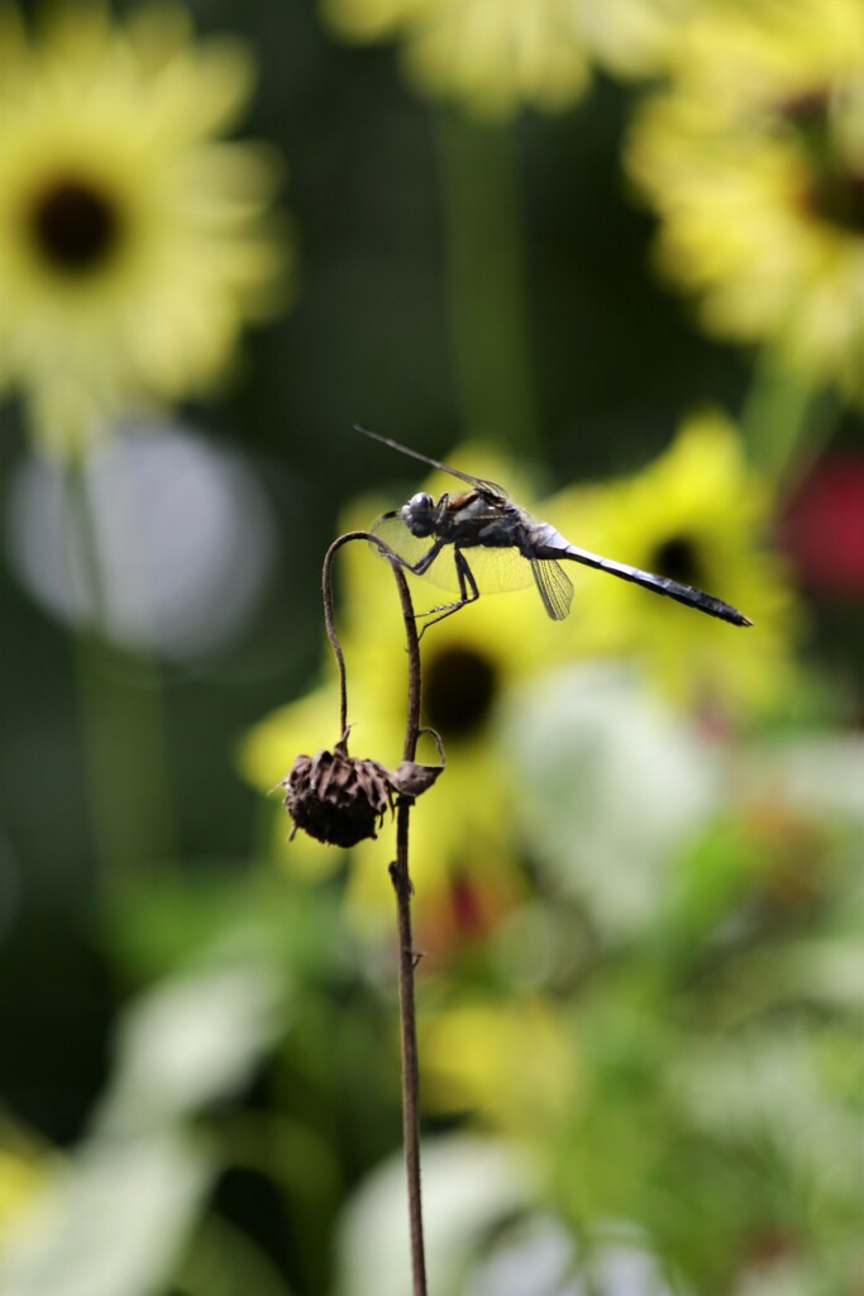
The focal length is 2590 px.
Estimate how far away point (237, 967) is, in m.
0.61
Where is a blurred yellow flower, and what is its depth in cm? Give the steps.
Position in the image: (450, 706)
Endpoints: (424, 943), (428, 485)
Size in the image = √((428 - 424)² + (943 - 485)²) = 458 px
Real size ≈ 9.6 cm
Depth = focal length × real size / size in the image = 2590 × 9.6 / 458 = 54.3 cm
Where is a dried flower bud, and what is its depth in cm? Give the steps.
Position in the image: (348, 794)
Endpoints: (285, 804), (437, 776)
Size in the image = √((437 - 285)² + (804 - 776)²) = 155 px
Real size ≈ 1.7 cm
Depth = focal length × real size / size in the image = 2590 × 1.7 / 155 = 28.4 cm
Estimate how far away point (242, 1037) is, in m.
0.57
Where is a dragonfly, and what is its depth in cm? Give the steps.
Position in the image: (502, 548)
Endpoints: (386, 514), (752, 623)
Size in the image = √((752 - 386)² + (623 - 514)²) = 382 px
Real size ≈ 4.6 cm
Depth = focal length × real size / size in the image = 2590 × 4.6 / 382 = 31.2 cm
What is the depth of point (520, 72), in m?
0.66
